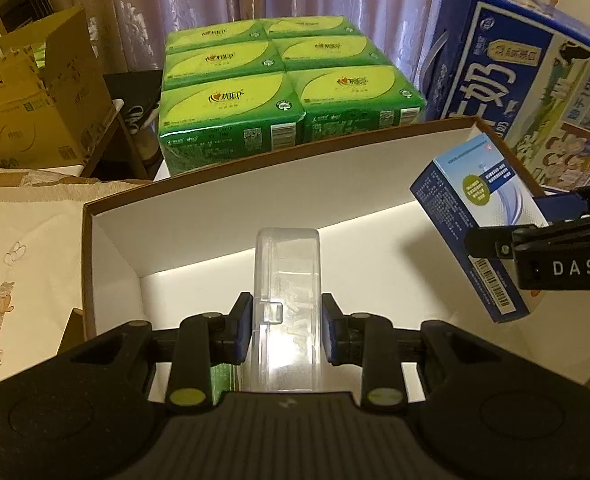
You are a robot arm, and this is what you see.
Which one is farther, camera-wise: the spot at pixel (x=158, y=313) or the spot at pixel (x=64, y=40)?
The spot at pixel (x=64, y=40)
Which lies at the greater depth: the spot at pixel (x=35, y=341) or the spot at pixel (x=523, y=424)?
The spot at pixel (x=35, y=341)
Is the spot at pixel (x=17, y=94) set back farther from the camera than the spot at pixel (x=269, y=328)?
Yep
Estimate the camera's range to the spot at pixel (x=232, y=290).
29.9 cm
